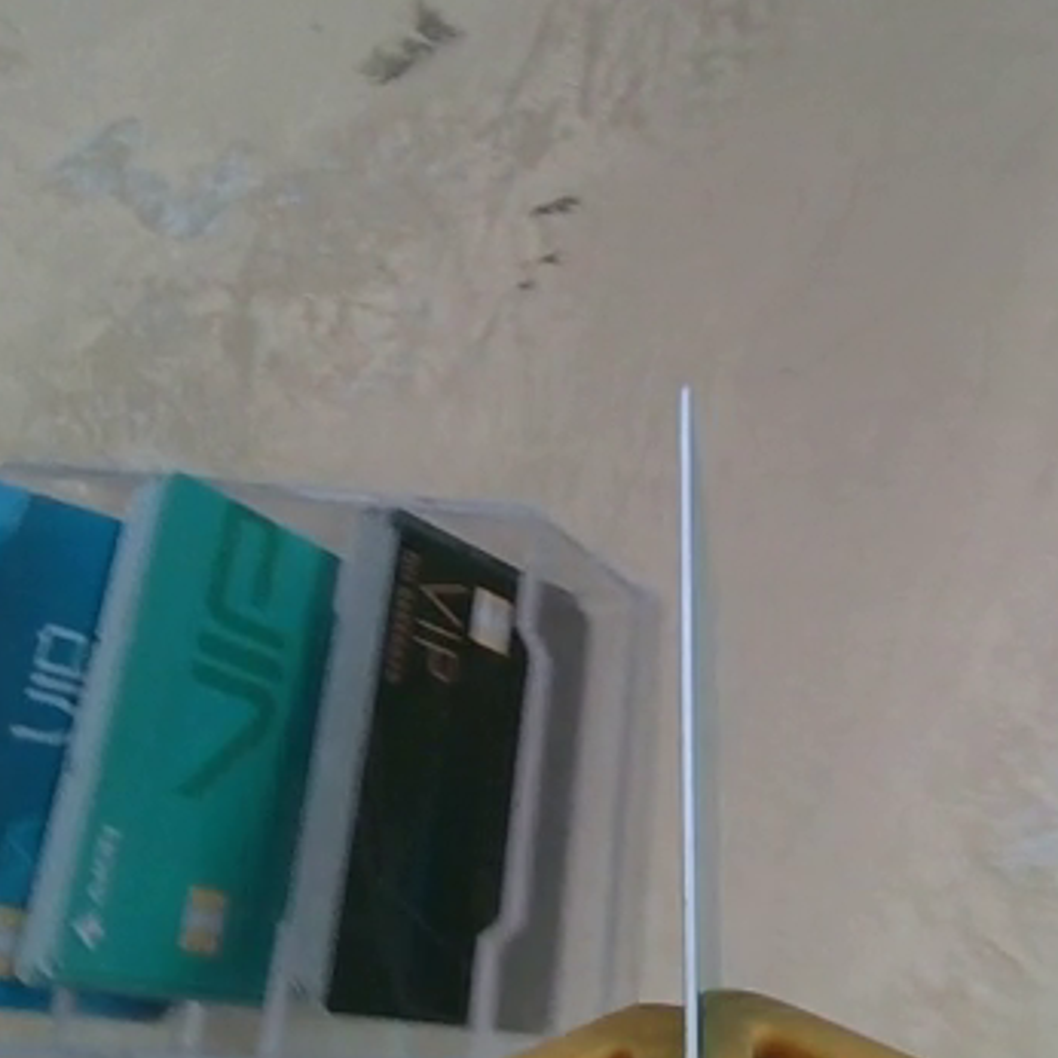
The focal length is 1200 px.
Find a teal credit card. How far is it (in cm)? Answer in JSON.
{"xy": [169, 851], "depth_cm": 19.9}
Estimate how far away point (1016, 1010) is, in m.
0.227
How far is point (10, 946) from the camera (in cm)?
19.2
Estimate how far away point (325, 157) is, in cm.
32.2
